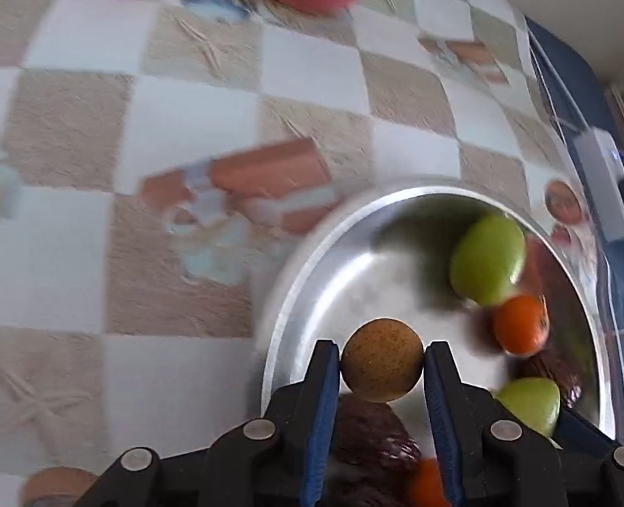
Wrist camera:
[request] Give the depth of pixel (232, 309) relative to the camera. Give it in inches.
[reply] 7.0
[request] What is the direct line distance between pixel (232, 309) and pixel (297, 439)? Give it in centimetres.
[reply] 10.6
